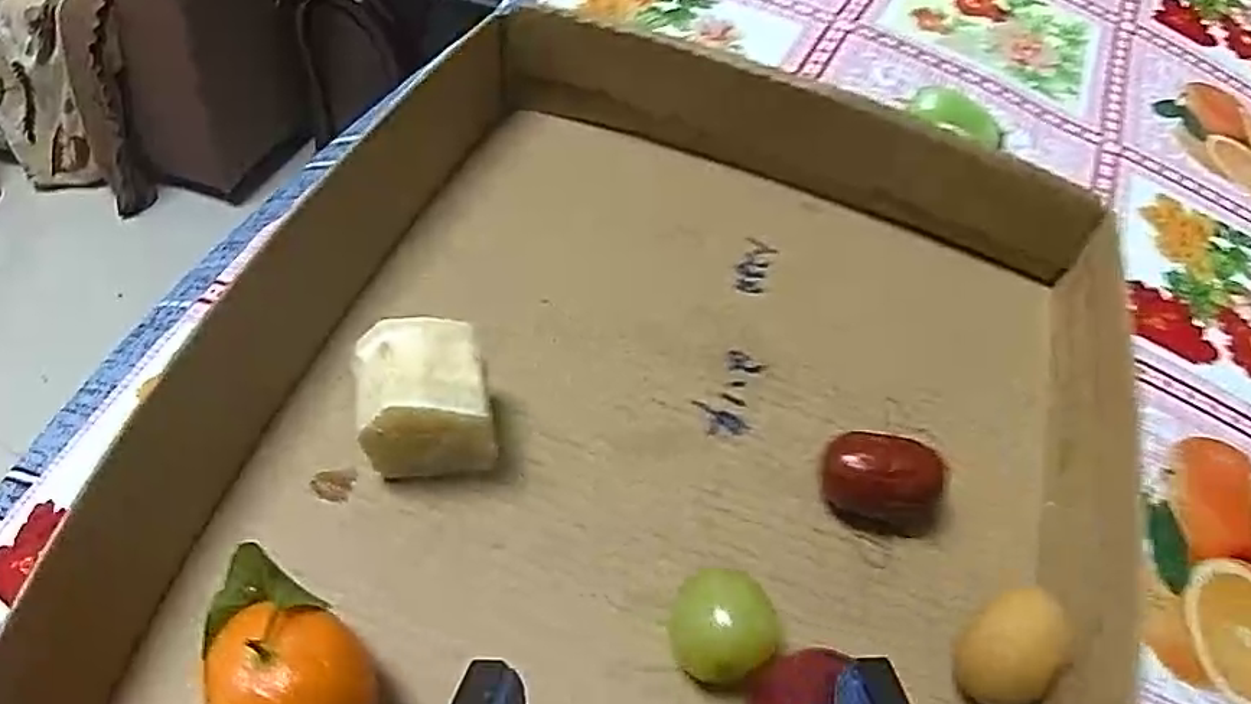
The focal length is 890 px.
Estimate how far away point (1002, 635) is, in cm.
17.6
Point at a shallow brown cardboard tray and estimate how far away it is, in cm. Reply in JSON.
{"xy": [808, 147], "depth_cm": 26.5}
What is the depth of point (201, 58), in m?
1.089
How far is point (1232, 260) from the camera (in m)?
0.295
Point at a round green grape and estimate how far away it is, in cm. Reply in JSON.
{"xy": [725, 628], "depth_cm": 17.1}
